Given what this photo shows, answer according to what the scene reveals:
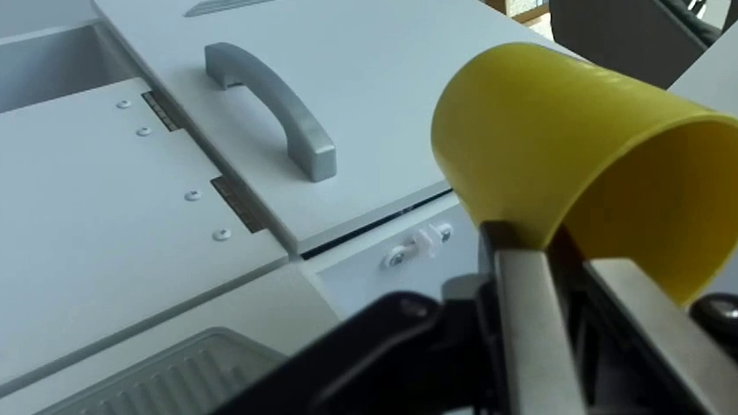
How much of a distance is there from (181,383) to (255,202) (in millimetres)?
102

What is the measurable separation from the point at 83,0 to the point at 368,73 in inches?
9.49

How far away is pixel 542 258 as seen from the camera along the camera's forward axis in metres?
0.13

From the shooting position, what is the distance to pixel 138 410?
22.7cm

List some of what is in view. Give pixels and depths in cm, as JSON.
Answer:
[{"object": "yellow cup", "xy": [557, 137], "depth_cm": 14.7}]

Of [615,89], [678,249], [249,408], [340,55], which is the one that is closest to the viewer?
[249,408]

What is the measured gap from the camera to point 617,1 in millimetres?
1232

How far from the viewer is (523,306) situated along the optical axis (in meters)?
0.11

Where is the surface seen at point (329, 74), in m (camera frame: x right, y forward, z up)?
(-0.024, 0.395, 0.082)

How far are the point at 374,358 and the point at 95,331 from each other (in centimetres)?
18.3

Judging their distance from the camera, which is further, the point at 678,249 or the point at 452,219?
the point at 452,219

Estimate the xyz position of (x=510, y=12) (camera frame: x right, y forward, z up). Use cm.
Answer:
(41.4, 182.3, 56.8)

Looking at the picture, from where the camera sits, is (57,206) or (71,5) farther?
(71,5)

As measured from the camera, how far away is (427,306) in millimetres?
117

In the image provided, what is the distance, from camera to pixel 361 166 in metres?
0.33

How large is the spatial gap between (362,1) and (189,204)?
247mm

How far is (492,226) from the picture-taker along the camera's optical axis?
16.1 centimetres

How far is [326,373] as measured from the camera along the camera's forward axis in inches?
3.90
